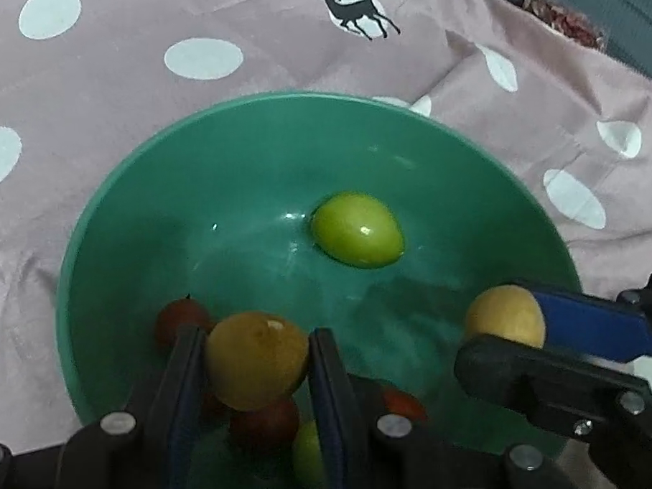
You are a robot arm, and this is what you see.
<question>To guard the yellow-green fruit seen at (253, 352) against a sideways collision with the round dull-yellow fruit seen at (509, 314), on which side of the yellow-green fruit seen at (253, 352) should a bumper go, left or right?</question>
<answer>right</answer>
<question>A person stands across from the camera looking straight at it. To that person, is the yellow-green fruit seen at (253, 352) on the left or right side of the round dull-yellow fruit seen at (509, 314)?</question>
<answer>right</answer>
